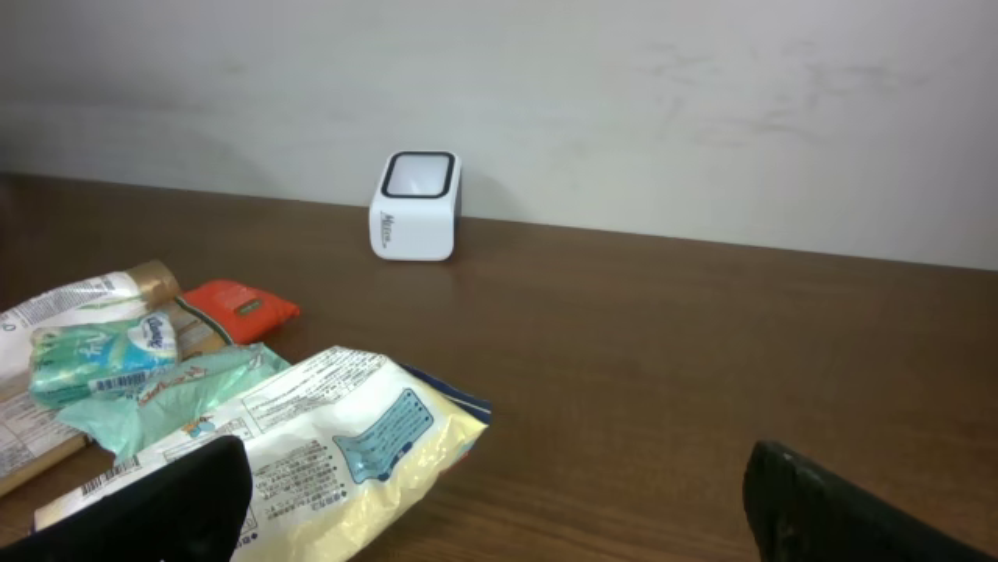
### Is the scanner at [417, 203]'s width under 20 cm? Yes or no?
yes

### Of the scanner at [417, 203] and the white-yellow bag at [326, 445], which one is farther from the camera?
scanner

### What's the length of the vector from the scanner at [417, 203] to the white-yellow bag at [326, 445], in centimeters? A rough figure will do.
31

